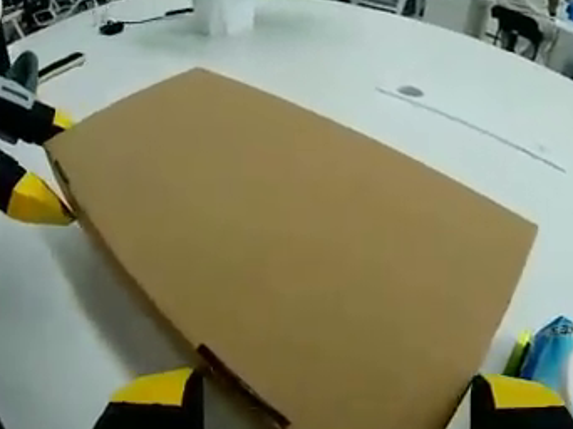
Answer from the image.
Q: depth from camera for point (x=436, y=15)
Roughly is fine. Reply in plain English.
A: It's about 248 cm away.
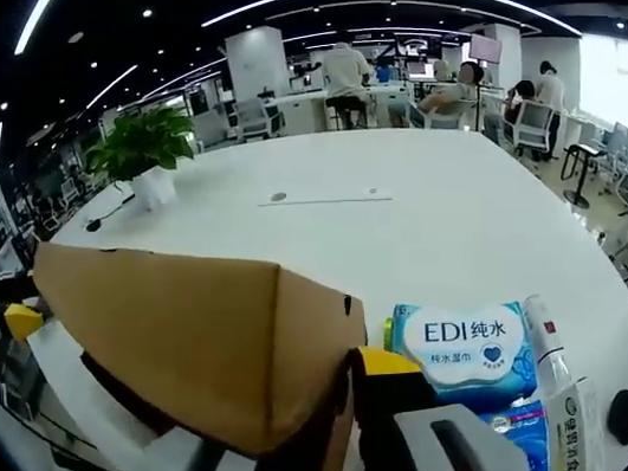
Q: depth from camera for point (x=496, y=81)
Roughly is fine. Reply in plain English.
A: It's about 221 cm away.
